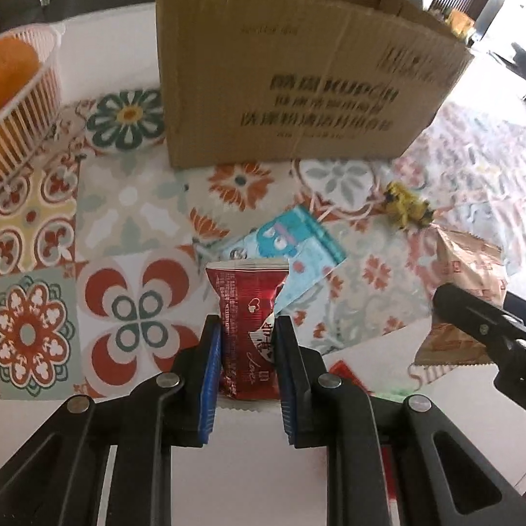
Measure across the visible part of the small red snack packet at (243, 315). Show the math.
Physical size ≈ 5.9 cm
Endpoints: (236, 399), (248, 257)
Size in pixels = √((248 − 236)² + (399 − 257)²) = 143 px
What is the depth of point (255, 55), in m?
0.145
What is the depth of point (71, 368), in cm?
16.9
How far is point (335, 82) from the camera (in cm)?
17.2
